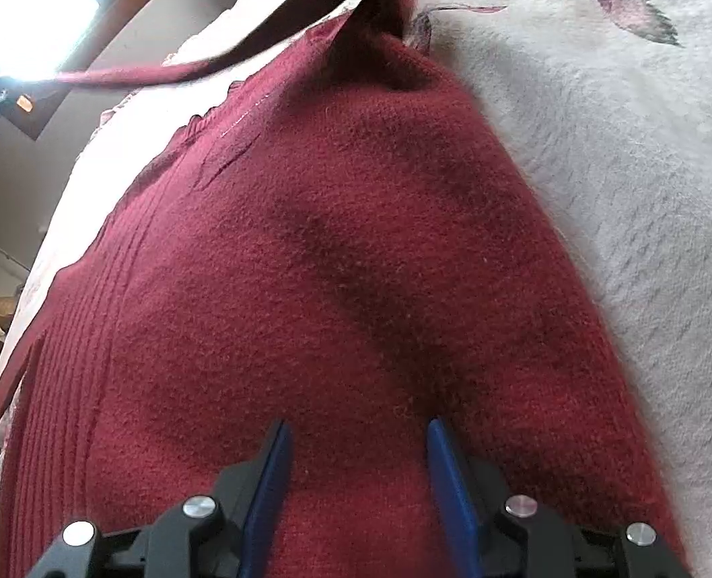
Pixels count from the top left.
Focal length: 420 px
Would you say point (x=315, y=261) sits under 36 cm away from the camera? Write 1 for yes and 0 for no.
1
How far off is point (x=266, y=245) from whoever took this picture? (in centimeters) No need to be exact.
19 cm
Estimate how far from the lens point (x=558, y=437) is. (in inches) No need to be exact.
3 in
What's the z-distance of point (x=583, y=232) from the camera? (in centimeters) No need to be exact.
10 cm
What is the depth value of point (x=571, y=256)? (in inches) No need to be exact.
4 in
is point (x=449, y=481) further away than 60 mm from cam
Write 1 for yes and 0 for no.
1
